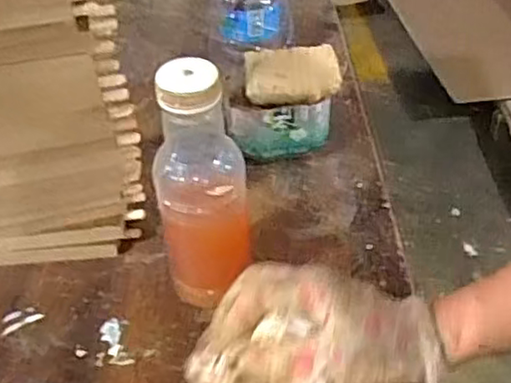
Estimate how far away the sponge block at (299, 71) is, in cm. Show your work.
Edge pixels: (244, 80), (341, 71)
Actual span ≈ 9.4 cm
Span in pixels = √((341 - 244)² + (80 - 71)²) = 97 px
Focal length ≈ 660 px
Depth = focal length · actual span / span in pixels = 660 · 9.4 / 97 = 64.0 cm
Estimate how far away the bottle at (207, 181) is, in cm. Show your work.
Edge pixels: (175, 57), (211, 308)
Actual span ≈ 18.5 cm
Span in pixels = √((211 - 175)² + (308 - 57)²) = 254 px
Depth = focal length · actual span / span in pixels = 660 · 18.5 / 254 = 48.1 cm
